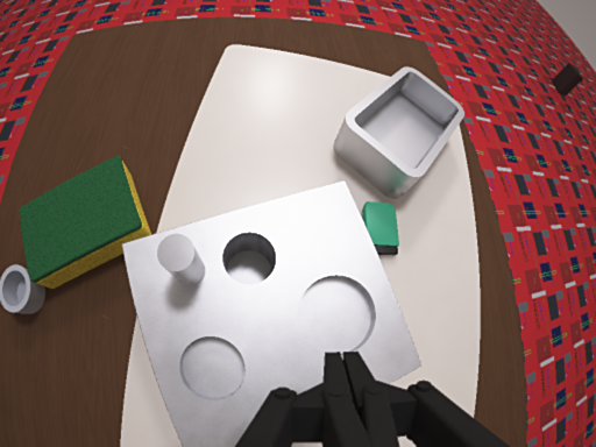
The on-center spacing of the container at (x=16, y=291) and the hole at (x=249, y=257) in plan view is 20.5 centimeters.
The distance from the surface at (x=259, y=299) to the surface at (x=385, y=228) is 13.7 centimeters.
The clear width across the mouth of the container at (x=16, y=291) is 3.0 centimeters.
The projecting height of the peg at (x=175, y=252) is 4.3 centimeters.
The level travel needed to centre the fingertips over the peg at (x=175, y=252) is 8.8 centimeters.
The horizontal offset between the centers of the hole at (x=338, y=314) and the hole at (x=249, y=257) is 6.6 centimeters.
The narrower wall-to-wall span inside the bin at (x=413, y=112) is 7.1 centimeters.
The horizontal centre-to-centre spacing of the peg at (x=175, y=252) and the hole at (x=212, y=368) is 6.1 centimeters.
